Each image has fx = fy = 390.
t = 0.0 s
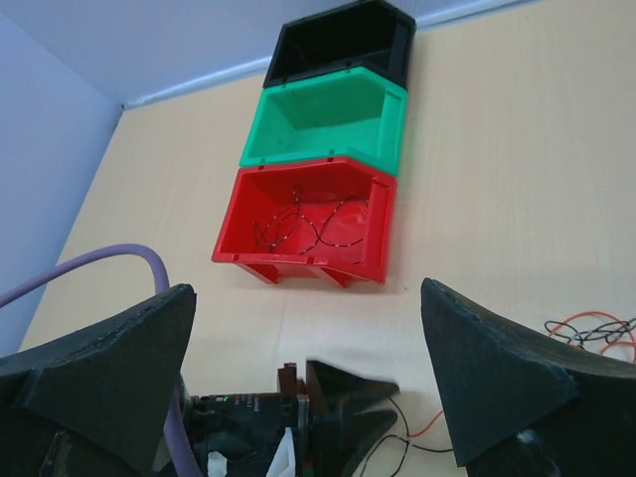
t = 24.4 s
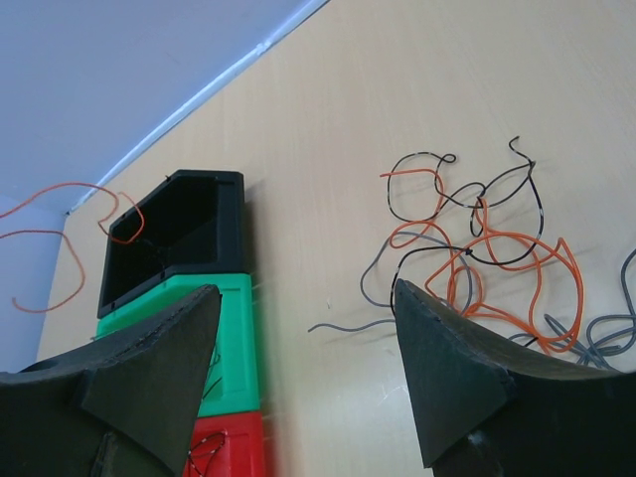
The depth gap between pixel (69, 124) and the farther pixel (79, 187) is fifteen centimetres.
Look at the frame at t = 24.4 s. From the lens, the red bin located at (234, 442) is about thirty centimetres away.
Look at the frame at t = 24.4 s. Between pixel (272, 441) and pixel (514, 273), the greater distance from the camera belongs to pixel (272, 441).
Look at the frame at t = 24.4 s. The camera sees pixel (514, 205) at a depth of twenty-six centimetres.
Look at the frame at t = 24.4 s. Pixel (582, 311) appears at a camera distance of twenty-two centimetres.
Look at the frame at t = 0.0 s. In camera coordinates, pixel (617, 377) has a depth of five centimetres.
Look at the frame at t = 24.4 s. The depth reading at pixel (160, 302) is thirty-seven centimetres.
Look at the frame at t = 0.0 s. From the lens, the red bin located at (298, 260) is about thirty-seven centimetres away.
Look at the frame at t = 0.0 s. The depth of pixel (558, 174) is thirty-eight centimetres.
